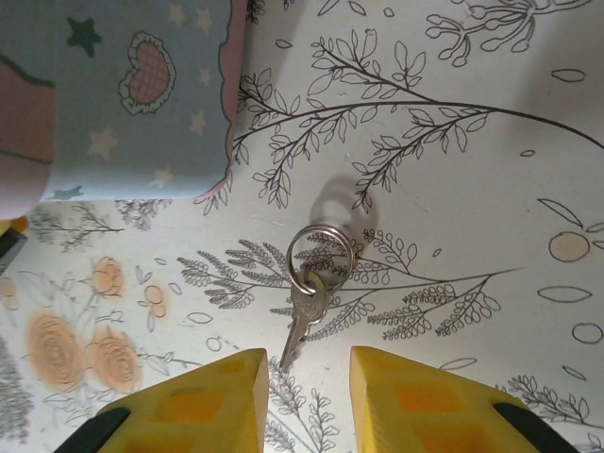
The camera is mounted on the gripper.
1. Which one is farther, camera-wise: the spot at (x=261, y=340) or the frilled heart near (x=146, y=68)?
the spot at (x=261, y=340)
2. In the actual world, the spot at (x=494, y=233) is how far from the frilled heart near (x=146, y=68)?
9.5 cm
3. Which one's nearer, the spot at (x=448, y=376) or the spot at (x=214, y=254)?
the spot at (x=448, y=376)
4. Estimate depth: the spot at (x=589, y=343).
9.3 cm
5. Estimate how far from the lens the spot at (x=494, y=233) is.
9.8 cm
